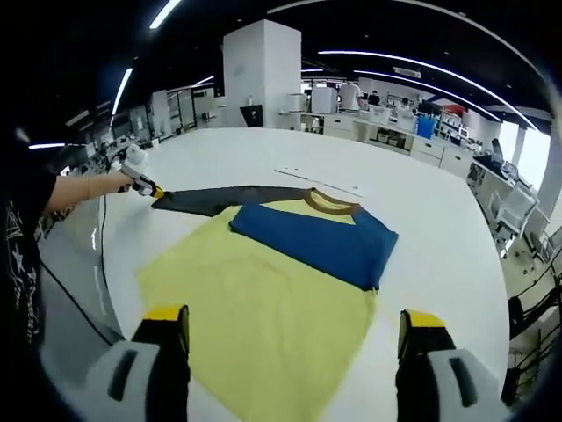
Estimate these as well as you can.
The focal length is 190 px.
* **camera depth of the brown collar at x=329, y=204:** 41.1 cm
* **pixel x=241, y=291 depth estimate:** 24.6 cm
* **closer: the yellow shirt at x=255, y=308 or the thin pale strip at x=316, y=180:** The yellow shirt
* **point-to-point distance the white table at x=439, y=220–the white pillar at x=259, y=76:** 250.9 cm
* **lens-to-white table at x=439, y=220 distance:** 37.0 cm
* **estimated 3D distance, the brown collar at x=329, y=204 to the yellow shirt at x=255, y=308:** 27.8 cm
* **depth reading for the white pillar at x=259, y=76:** 180.0 cm
* **depth reading for pixel x=417, y=210:** 40.2 cm
